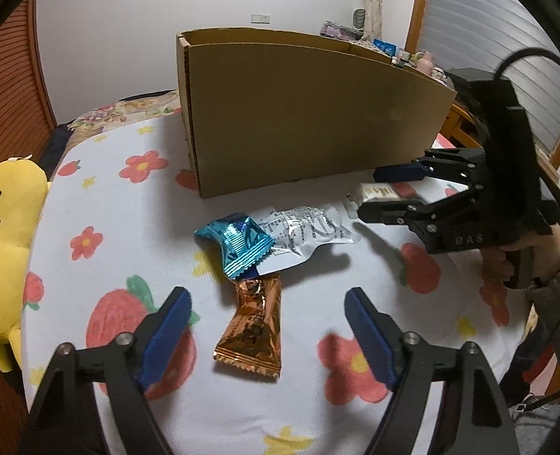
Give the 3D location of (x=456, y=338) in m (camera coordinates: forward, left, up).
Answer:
(0.130, -0.141, -0.087)

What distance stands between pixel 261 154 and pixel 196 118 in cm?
6.0

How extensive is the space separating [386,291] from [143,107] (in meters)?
1.22

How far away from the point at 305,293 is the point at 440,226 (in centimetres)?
10.0

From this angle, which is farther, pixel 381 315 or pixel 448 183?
pixel 448 183

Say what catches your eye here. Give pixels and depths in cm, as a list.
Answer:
- tall open cardboard box (310, 120): 16.4 cm
- flowered cloth (119, 211): 16.6 cm
- orange foil packet (253, 329): 11.0 cm
- blue foil packet (237, 242): 13.2 cm
- silver pouch (306, 230): 15.3 cm

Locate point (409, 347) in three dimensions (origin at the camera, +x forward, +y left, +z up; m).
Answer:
(0.065, -0.046, -0.042)

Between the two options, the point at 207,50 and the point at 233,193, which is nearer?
the point at 207,50

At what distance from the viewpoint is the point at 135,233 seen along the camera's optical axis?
15.6 centimetres

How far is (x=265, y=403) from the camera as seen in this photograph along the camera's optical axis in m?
0.10

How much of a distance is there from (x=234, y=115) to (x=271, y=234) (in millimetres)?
82

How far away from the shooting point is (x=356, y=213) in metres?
0.20

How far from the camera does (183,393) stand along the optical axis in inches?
3.75

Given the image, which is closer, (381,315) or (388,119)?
(381,315)

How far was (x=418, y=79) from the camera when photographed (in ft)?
0.53

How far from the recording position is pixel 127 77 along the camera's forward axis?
127.6 centimetres

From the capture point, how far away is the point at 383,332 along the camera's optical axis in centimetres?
7.5

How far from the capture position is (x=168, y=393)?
9.3 centimetres
